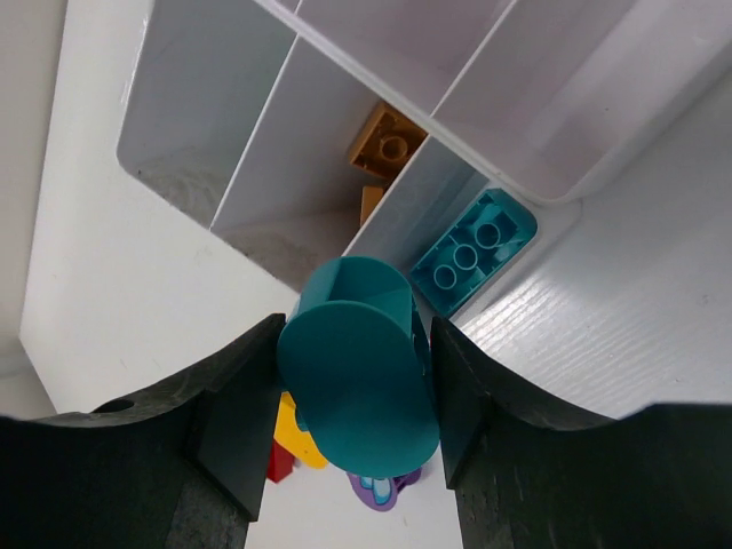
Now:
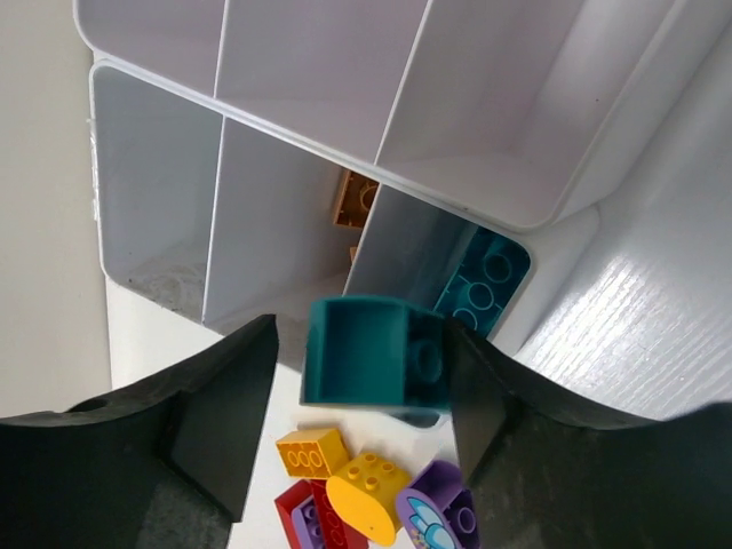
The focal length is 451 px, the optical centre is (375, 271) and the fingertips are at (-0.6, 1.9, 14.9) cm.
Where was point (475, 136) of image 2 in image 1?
[505, 114]
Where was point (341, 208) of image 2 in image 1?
[361, 150]
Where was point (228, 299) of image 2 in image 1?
[237, 213]
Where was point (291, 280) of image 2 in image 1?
[292, 208]
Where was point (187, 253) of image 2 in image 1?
[195, 158]
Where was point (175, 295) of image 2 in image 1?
[183, 197]
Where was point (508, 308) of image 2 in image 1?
[498, 274]
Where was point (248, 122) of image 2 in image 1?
[322, 48]
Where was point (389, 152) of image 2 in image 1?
[446, 110]
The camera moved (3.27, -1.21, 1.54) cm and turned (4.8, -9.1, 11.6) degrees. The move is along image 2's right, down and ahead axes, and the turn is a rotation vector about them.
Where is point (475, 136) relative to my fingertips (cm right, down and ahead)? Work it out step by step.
In image 1: (505, 114)
Lens distortion: small
With the camera's turn undone = (505, 114) rotated by (-4.8, 9.1, -11.6) degrees = (549, 117)
Disparity in x = 549 - 475 = 74 px
Pixels from centre = 549 - 375 = 174 px
Depth = (focal length * move right - pixels from centre * move ahead) / disparity = (451 * 3.27 - 174 * 1.54) / 74 = (1474.77 - 267.96) / 74 = 1206.81 / 74 = 16.3 cm
Right of the camera = (x - centre x) * depth / focal length = (475 - 375) * 16.3 / 451 = 3.6 cm
Down from the camera = (y - centre y) * depth / focal length = (136 - 271) * 16.3 / 451 = -4.9 cm
Offset = (right, down, depth) - fingertips = (3.6, -4.9, 16.3) - (-0.6, 1.9, 14.9) = (4.2, -6.8, 1.4) cm
Between the fingers? no
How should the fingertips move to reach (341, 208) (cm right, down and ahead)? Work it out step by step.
In image 1: (361, 150)
Lens distortion: small
With the camera's turn undone = (361, 150) rotated by (-4.8, 9.1, -11.6) degrees = (412, 187)
Disparity in x = 412 - 341 = 71 px
Pixels from centre = 412 - 375 = 37 px
Depth = (focal length * move right - pixels from centre * move ahead) / disparity = (451 * 3.27 - 37 * 1.54) / 71 = (1474.77 - 56.98) / 71 = 1417.79 / 71 = 20.0 cm
Right of the camera = (x - centre x) * depth / focal length = (341 - 375) * 20.0 / 451 = -1.5 cm
Down from the camera = (y - centre y) * depth / focal length = (208 - 271) * 20.0 / 451 = -2.8 cm
Offset = (right, down, depth) - fingertips = (-1.5, -2.8, 20.0) - (-0.6, 1.9, 14.9) = (-0.9, -4.7, 5.1) cm
Between the fingers? no
